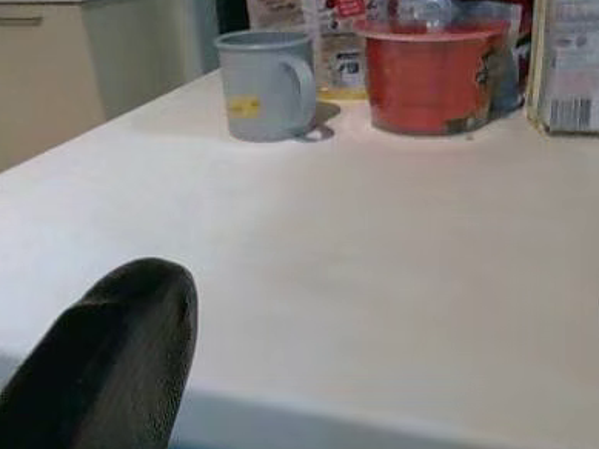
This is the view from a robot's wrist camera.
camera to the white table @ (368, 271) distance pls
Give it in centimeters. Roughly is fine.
It's about 32 cm away.
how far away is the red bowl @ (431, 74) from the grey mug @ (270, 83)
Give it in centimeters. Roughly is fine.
The distance is about 13 cm.
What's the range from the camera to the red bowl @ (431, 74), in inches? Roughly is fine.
I'd say 19 in.
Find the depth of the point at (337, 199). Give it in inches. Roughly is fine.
The point at (337, 199) sits about 16 in away.
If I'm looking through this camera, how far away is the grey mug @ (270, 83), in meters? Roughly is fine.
Roughly 0.50 m from the viewpoint.
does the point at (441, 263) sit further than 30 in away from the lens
No
